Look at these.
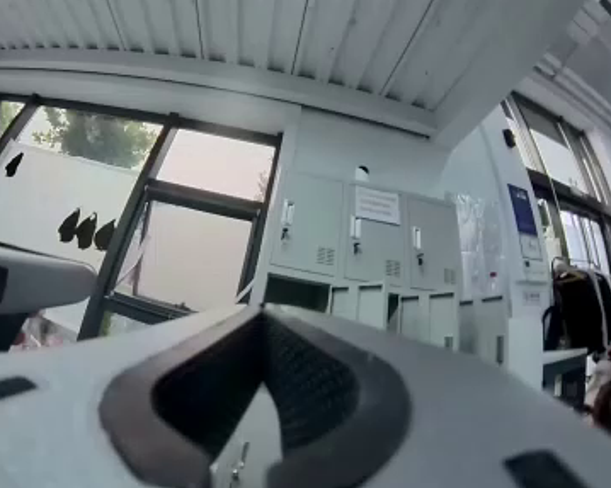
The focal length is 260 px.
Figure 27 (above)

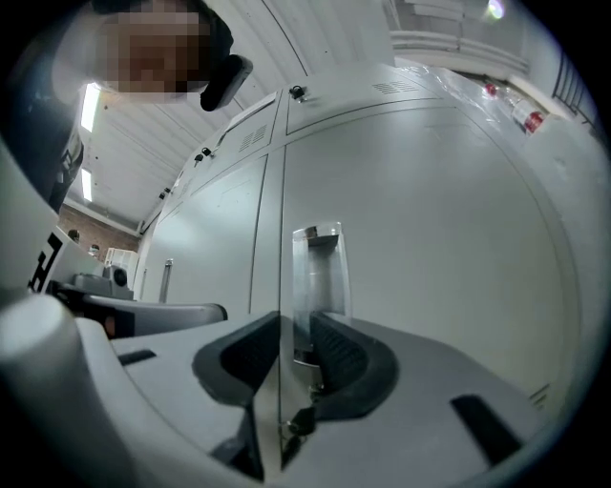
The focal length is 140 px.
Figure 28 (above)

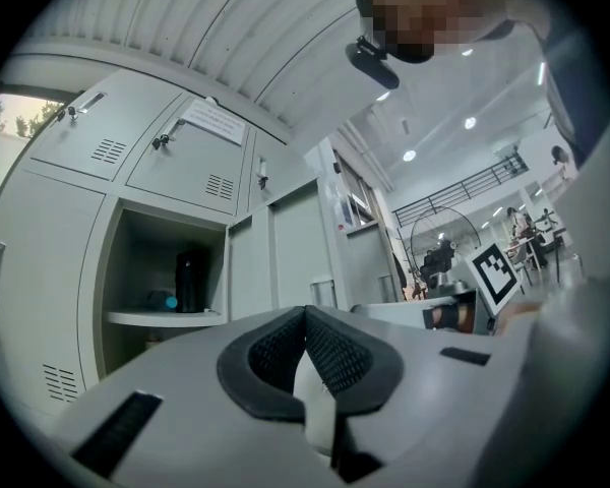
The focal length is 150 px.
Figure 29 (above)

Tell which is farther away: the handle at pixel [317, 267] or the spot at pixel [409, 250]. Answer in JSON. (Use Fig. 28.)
{"result": "handle at pixel [317, 267]"}
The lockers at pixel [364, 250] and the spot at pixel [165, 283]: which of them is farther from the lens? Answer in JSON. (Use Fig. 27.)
{"result": "spot at pixel [165, 283]"}
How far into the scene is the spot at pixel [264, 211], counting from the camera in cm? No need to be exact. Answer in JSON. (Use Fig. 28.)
{"result_cm": 15}
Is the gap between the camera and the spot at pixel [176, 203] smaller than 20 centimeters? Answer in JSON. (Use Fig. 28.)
{"result": false}
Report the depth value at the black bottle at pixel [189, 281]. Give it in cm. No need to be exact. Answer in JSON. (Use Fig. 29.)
{"result_cm": 40}
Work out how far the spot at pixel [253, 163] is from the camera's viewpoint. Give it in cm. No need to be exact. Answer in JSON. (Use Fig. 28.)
{"result_cm": 21}
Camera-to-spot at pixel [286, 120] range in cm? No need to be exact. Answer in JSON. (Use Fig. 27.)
{"result_cm": 175}
